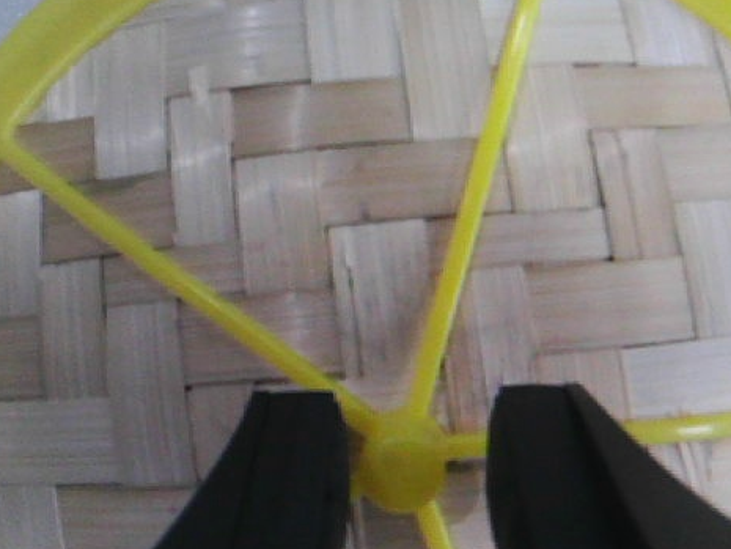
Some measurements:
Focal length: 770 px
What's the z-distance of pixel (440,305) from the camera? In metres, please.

0.137 metres.

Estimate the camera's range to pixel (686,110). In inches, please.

5.7 inches.

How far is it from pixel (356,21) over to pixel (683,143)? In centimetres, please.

6.7 centimetres.

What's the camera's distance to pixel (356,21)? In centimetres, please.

14.7 centimetres.

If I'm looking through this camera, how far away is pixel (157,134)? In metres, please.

0.150 metres.

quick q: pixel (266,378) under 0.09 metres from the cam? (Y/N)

N.

